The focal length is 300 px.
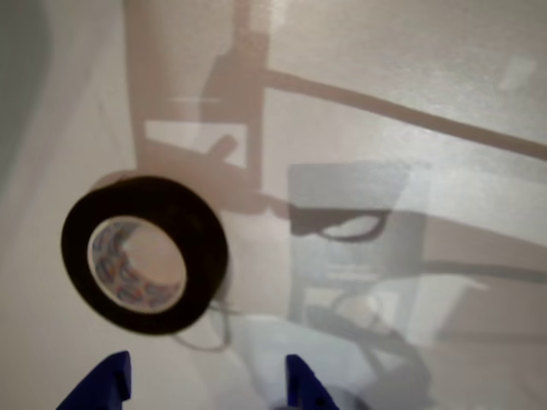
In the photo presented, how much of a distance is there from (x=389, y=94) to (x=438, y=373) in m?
0.128

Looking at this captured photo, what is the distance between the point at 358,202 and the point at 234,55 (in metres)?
0.071

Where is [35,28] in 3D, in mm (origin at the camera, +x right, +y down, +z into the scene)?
(-95, -73, 116)

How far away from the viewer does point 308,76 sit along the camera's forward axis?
4.07 inches

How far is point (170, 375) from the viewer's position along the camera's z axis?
0.577ft

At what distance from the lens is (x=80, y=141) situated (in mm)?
131

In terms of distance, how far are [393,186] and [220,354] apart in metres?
0.124

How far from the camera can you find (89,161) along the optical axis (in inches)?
5.25

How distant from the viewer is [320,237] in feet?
0.407

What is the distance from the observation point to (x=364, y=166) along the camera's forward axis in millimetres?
111

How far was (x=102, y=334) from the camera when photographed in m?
0.174

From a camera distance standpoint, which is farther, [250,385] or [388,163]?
[250,385]

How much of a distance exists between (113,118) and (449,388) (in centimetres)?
19.5

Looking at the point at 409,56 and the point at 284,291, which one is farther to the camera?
the point at 284,291

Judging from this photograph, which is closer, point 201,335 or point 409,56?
point 409,56

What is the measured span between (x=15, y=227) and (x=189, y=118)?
12.0 cm

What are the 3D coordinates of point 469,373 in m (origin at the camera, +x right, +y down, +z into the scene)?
(0.091, 0.076, 0.136)

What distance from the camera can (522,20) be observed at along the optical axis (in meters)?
0.086

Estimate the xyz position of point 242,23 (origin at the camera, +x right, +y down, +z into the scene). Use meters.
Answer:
(-0.010, -0.063, 0.101)

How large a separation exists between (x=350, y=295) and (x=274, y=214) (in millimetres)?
50

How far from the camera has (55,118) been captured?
0.129 m
